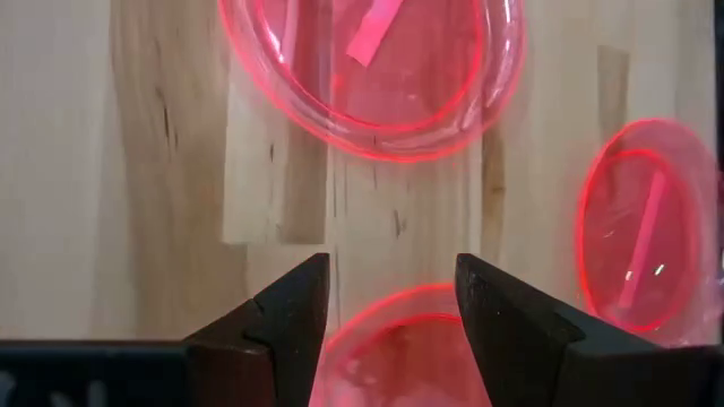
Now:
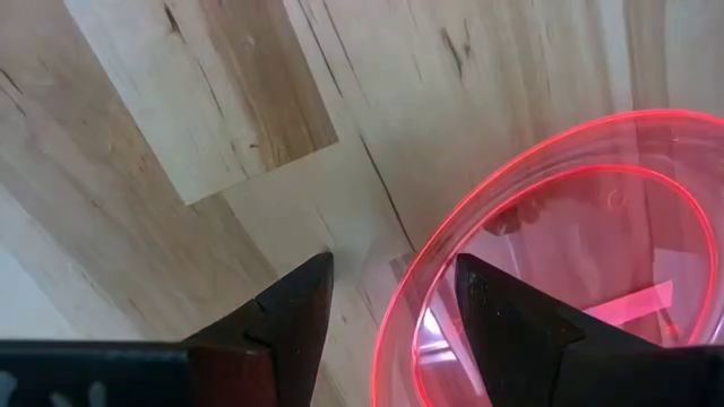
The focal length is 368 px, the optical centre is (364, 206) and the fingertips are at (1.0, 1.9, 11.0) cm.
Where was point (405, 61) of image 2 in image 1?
[373, 218]
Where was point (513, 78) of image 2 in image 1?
[422, 247]
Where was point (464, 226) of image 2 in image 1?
[375, 322]
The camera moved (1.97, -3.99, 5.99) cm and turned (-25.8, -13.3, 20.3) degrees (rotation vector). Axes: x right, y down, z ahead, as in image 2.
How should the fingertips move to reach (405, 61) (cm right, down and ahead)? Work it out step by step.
Match in image 1: (373, 218)
Lens distortion: small
With the camera's turn undone = (373, 218) rotated by (25.8, 13.3, -20.3) degrees = (437, 22)
Disparity in y = 22 - 61 = -39 px
Pixels from centre = 22 - 206 = -184 px
Depth = (focal length · move down - pixels from centre · move ahead) / disparity = (368 · (-3.99) - (-184) · 5.99) / (-39) = (-1468.32 - (-1102.16)) / (-39) = -366.16 / (-39) = 9.4 cm
Right of the camera = (x - centre x) · depth / focal length = (405 - 364) · 9.4 / 368 = 1.0 cm
Down from the camera = (y - centre y) · depth / focal length = (61 - 206) · 9.4 / 368 = -3.7 cm
Offset = (right, down, depth) - fingertips = (1.0, -3.7, 9.4) - (1.0, 1.9, 11.0) = (0.0, -5.6, -1.6) cm
Is that point where the fingertips would close? no
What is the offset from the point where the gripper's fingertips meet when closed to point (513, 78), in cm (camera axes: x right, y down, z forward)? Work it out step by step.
Match in image 1: (422, 247)
Lens distortion: small
With the camera's turn undone = (422, 247) rotated by (25.8, 13.3, -20.3) degrees = (502, 32)
Disparity in y = 32 - 78 = -46 px
Pixels from centre = 32 - 206 = -174 px
Depth = (focal length · move down - pixels from centre · move ahead) / disparity = (368 · (-3.99) - (-174) · 5.99) / (-46) = (-1468.32 - (-1042.26)) / (-46) = -426.06 / (-46) = 9.3 cm
Right of the camera = (x - centre x) · depth / focal length = (513 - 364) · 9.3 / 368 = 3.8 cm
Down from the camera = (y - centre y) · depth / focal length = (78 - 206) · 9.3 / 368 = -3.2 cm
Offset = (right, down, depth) - fingertips = (3.8, -3.2, 9.3) - (1.0, 1.9, 11.0) = (2.8, -5.1, -1.7) cm
Is that point where the fingertips would close? no
